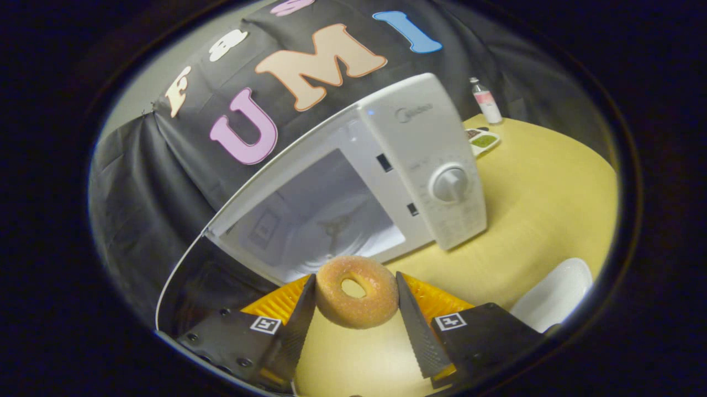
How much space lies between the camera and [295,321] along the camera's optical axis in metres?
0.069

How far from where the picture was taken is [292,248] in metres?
0.365

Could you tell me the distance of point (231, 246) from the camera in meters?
0.256

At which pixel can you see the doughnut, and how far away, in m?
[357,290], 0.279 m

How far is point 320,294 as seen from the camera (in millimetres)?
111

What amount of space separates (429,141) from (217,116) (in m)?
0.738

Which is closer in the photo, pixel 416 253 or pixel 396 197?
pixel 396 197

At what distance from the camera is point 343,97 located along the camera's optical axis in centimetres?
47.7

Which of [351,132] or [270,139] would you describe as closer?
[351,132]

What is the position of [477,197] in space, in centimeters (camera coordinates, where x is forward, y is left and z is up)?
(18.3, -15.6, 0.6)

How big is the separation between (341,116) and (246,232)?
0.958 feet

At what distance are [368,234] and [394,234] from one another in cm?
5.4

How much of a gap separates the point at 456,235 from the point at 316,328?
305 millimetres

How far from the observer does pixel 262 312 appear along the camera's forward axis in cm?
7.2

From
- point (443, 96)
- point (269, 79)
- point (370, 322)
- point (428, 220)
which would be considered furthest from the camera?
point (269, 79)

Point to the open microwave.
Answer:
(353, 187)

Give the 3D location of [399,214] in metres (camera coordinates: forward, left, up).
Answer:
(0.239, -0.064, -0.019)

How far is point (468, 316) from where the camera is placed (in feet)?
0.179

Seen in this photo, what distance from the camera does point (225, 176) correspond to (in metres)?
0.570
